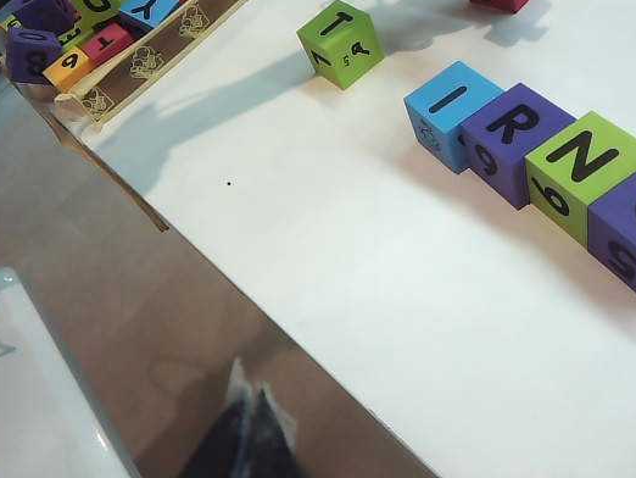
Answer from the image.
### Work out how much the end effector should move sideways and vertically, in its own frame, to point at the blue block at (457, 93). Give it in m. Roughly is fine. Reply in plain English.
In the end effector's frame, pointing the fingers straight at the blue block at (457, 93) calls for a shift of 0.11 m right and 0.07 m down.

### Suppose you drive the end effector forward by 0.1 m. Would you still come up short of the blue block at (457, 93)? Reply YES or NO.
YES

